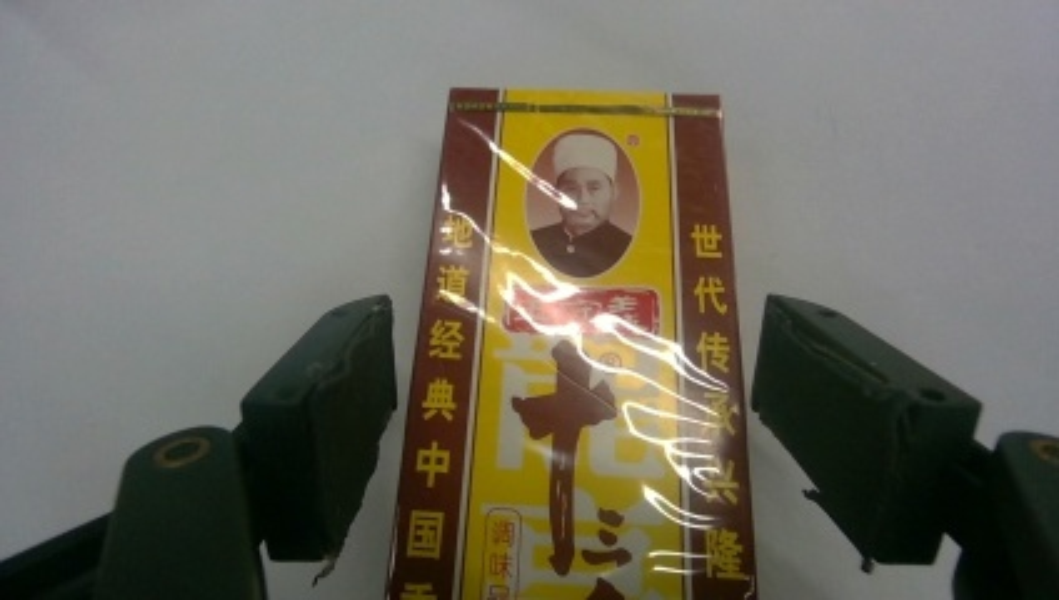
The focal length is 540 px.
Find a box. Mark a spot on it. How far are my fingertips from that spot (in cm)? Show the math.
Where the fingertips would meet: at (571, 341), depth ≈ 11.2 cm
Box: at (575, 493), depth ≈ 9.0 cm
Ahead = object depth - fingertip depth = 9.0 - 11.2 = -2.2 cm
Right of the fingertips ≈ -0.1 cm
Down from the fingertips ≈ 2.4 cm
Distance = sqrt(ahead^2 + right^2 + down^2) = sqrt((-2.2)^2 + (-0.1)^2 + 2.4^2) = 3.3 cm
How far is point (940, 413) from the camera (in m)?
0.061
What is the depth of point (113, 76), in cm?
15.6
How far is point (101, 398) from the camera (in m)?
0.126
